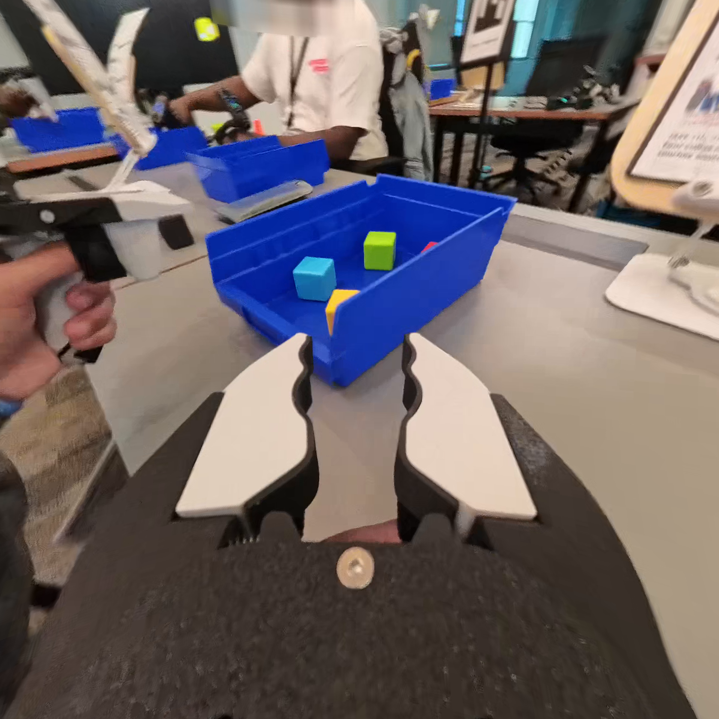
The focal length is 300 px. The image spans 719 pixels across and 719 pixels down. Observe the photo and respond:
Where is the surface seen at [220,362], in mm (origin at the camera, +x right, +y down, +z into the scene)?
(-151, 3, 328)

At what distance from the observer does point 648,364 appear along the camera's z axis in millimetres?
292

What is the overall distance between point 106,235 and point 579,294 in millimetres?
482

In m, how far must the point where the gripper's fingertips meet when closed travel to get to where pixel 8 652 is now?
0.27

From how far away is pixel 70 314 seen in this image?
8.87 inches

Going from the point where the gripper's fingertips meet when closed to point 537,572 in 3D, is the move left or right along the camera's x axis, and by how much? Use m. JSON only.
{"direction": "right", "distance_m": 0.032}

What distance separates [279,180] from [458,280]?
2.041 feet

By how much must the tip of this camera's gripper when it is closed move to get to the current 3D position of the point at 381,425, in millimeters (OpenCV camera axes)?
(20, 66, 116)

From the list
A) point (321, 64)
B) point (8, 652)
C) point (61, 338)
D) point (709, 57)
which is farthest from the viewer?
point (321, 64)

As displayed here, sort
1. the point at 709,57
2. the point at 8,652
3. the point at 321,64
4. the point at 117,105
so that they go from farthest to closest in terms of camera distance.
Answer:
1. the point at 321,64
2. the point at 117,105
3. the point at 709,57
4. the point at 8,652

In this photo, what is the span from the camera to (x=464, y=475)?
0.225ft

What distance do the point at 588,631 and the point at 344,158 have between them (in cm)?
123.6

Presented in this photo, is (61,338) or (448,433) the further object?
(61,338)

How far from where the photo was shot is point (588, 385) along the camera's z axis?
27.7cm

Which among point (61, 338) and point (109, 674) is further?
point (61, 338)

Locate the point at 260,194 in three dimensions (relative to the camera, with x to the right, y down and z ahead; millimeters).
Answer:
(-222, -370, 678)

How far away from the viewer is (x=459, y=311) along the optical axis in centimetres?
37.0

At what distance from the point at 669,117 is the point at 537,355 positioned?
0.758 ft

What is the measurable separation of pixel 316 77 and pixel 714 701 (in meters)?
1.39

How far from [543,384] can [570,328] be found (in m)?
0.10

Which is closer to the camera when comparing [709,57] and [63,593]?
[63,593]

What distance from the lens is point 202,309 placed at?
0.41m

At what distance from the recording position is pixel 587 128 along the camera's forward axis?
2230mm

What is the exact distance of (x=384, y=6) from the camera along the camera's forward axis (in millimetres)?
4265

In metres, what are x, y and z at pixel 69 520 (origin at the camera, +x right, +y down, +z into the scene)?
(-0.418, 0.233, 0.435)

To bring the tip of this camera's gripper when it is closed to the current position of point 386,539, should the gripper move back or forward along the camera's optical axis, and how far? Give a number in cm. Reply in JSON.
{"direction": "forward", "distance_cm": 4.9}

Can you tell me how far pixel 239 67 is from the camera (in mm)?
3131
